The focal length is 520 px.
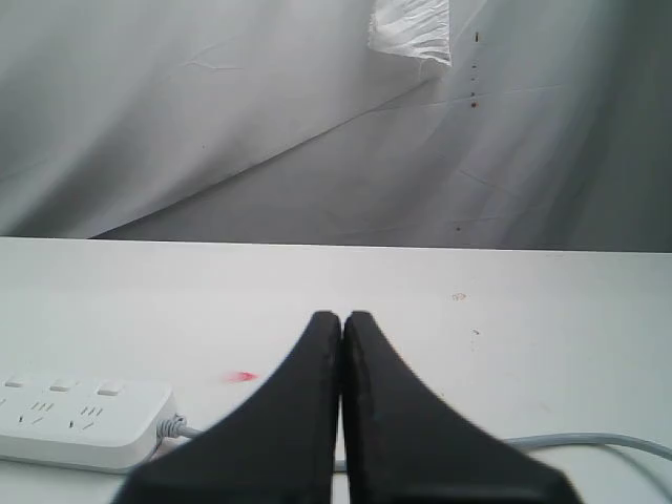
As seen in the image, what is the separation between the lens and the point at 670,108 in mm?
904

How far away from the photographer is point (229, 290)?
2.076ft

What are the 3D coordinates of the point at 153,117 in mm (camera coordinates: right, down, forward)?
(-364, -225, 1046)

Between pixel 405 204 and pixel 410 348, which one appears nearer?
pixel 410 348

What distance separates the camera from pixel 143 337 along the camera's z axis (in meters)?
0.55

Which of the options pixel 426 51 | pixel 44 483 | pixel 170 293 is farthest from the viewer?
pixel 426 51

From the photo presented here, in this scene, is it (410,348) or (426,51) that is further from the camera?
(426,51)

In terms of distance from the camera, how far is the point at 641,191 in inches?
38.20

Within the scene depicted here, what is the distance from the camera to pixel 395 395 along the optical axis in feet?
0.26

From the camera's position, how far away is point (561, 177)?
1001mm

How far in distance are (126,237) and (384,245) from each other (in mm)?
582

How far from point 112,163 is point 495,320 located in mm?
870

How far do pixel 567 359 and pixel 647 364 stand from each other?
0.222ft

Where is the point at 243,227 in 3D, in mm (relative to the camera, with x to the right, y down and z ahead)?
(-202, -4, 1138)

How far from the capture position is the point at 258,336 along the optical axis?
53.6 cm

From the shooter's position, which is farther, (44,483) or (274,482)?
(44,483)

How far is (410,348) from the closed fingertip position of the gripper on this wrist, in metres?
0.41

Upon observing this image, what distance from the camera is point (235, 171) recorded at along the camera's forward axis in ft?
3.54

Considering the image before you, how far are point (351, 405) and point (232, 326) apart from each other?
481mm

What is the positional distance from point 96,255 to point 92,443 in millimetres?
428

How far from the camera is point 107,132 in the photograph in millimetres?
1065

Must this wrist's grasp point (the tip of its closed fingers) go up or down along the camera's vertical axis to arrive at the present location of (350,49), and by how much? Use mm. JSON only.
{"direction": "up", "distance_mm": 367}

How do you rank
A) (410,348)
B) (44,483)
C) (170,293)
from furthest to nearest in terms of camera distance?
(170,293)
(410,348)
(44,483)

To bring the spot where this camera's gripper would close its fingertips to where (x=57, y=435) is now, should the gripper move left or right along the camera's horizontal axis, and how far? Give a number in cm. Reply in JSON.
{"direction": "left", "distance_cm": 20.0}

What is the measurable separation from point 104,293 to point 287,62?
0.56 m

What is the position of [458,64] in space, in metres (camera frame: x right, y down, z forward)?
(0.227, -0.302, 0.957)

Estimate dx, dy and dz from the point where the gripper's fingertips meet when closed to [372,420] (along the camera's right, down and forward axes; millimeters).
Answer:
(4, -7, -49)
